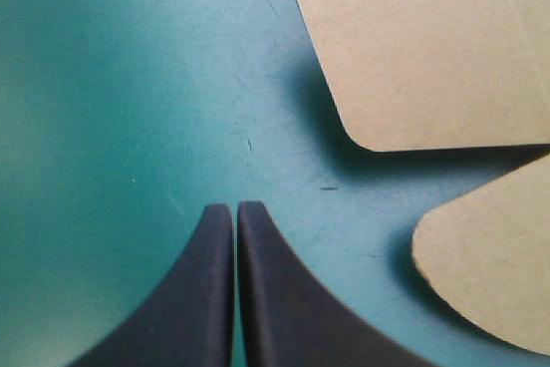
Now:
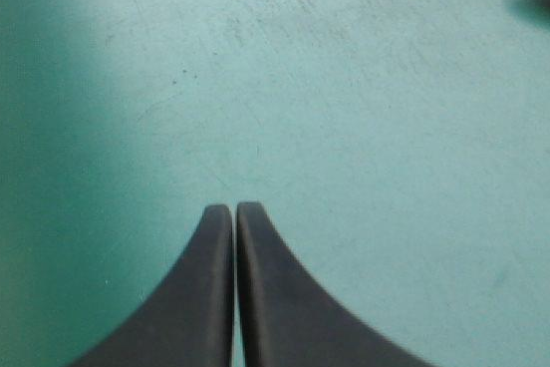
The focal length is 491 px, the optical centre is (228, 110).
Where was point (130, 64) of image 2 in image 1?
out of view
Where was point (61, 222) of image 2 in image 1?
[83, 125]
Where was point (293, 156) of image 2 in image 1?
[311, 48]
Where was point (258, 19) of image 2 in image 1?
out of view
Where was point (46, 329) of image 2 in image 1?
[83, 224]
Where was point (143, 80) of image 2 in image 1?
out of view
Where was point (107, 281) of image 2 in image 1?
[133, 180]
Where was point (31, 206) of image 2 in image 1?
[52, 109]
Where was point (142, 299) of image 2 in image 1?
[168, 196]
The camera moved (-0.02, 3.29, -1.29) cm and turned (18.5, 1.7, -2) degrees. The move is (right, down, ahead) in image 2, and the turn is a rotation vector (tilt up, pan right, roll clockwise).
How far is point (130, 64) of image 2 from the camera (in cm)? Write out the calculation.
In image 1: out of view, so can't triangulate
Depth ≈ 37.3 cm
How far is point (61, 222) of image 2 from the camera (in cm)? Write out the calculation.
In image 1: (83, 125)
Lens distortion: small
Without the rotation = (83, 125) rotated by (-18.5, -1.7, 2) degrees = (54, 286)
Shift in y = 286 - 222 = 64 px
Pixels from centre = 286 - 110 = 176 px
Depth = (focal length × move down - pixels from centre × move ahead) / shift = (491 × 3.29 - 176 × (-1.29)) / 64 = (1615.39 - (-227.04)) / 64 = 1842.43 / 64 = 28.8 cm
